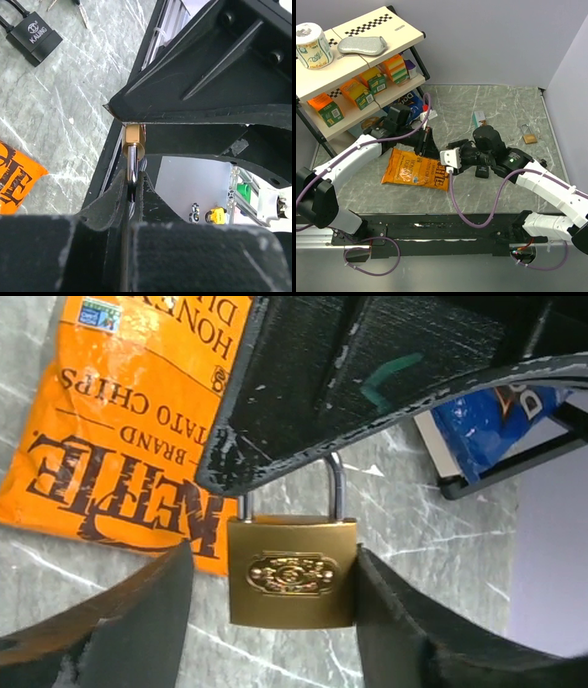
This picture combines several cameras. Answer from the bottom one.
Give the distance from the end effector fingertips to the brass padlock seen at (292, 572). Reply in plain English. The gap between the jaw tips and the brass padlock seen at (292, 572) is about 16 millimetres.
